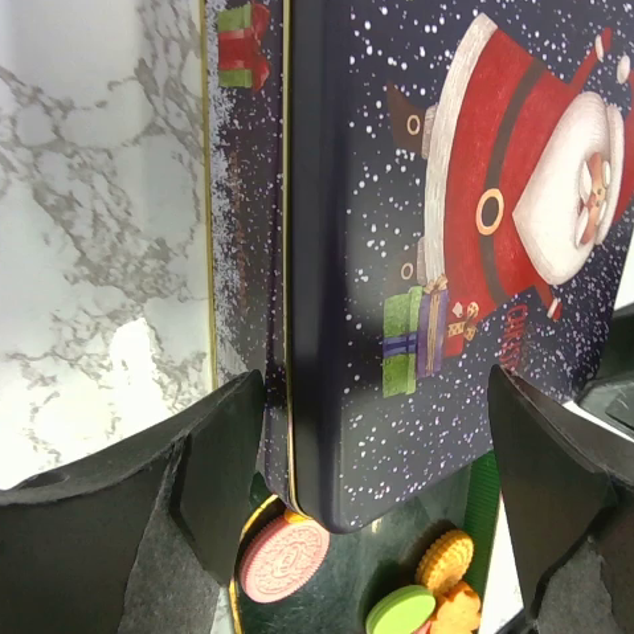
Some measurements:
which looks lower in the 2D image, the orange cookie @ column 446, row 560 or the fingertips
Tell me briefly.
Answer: The orange cookie @ column 446, row 560 is lower in the 2D image.
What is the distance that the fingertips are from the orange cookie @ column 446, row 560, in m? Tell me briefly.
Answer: The orange cookie @ column 446, row 560 sits 0.233 metres from the gripper's fingertips.
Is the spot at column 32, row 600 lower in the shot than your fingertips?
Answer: Yes.
